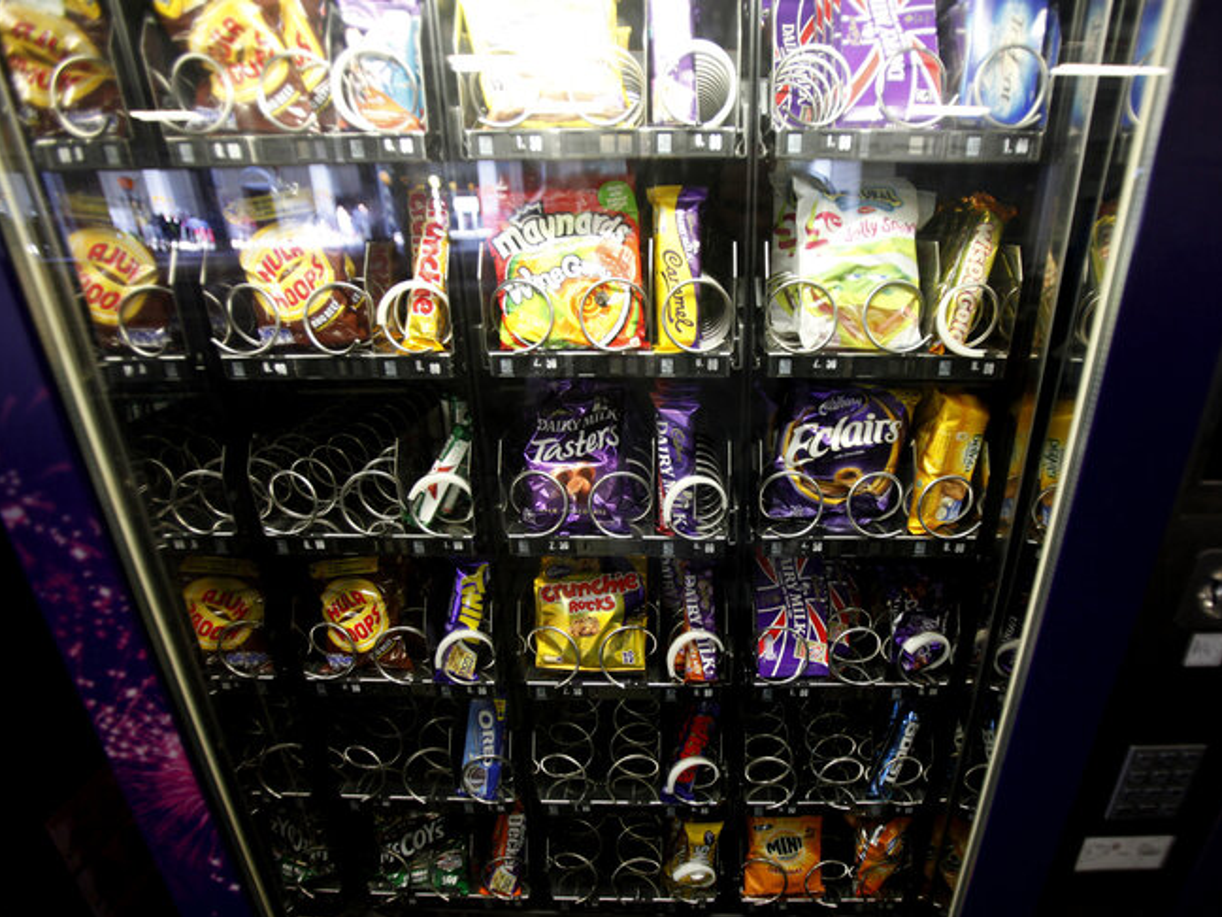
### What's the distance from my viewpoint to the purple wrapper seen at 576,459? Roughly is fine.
approx. 35 inches

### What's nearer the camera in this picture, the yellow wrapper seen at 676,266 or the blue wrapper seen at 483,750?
the yellow wrapper

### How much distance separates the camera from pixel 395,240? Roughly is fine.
approx. 35 inches

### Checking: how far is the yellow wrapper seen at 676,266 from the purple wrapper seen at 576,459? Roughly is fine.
approx. 9 inches

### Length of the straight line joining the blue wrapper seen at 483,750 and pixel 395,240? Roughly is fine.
approx. 24 inches

